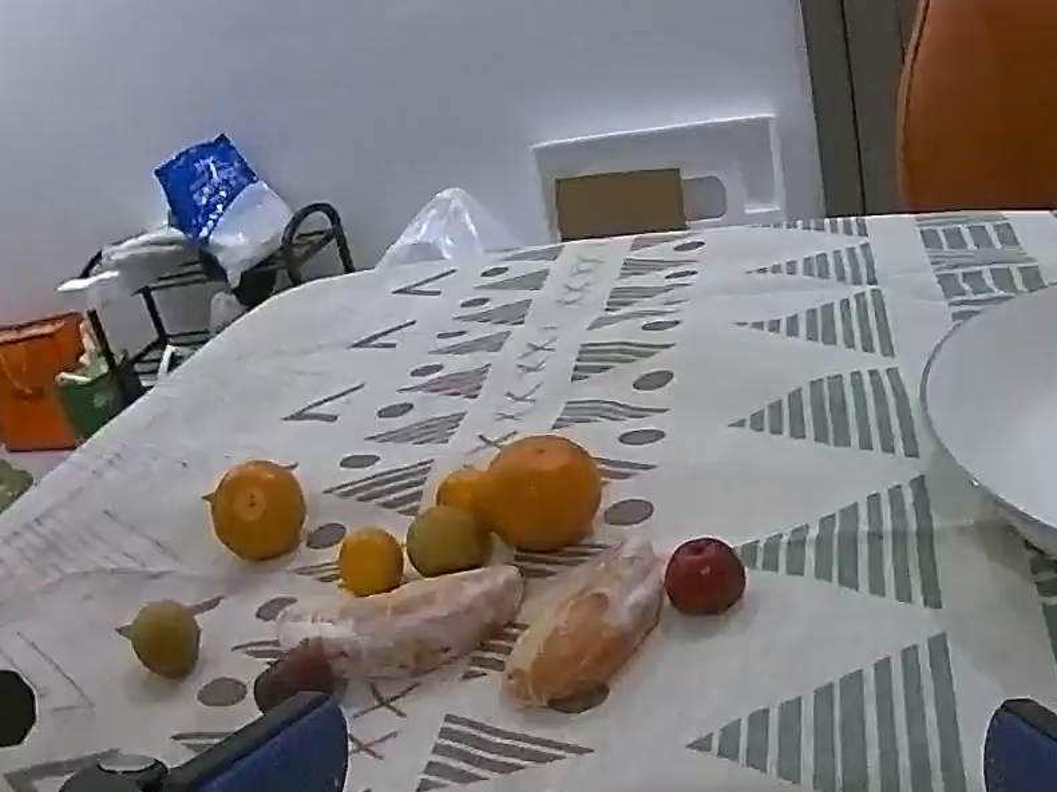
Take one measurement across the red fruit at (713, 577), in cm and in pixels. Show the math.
Real span ≈ 2.6 cm
Endpoints: (664, 577), (747, 577)
Span in pixels = 747 - 664 = 83 px
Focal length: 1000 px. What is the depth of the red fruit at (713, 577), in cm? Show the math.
Distance from the camera = focal length * real span / span in pixels = 1000 * 2.6 / 83 = 31.3 cm
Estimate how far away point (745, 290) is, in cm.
52.7
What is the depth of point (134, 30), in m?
1.88
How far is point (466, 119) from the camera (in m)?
1.87
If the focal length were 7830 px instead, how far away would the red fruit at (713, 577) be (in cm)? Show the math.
Distance from the camera = focal length * real span / span in pixels = 7830 * 2.6 / 83 = 245.3 cm
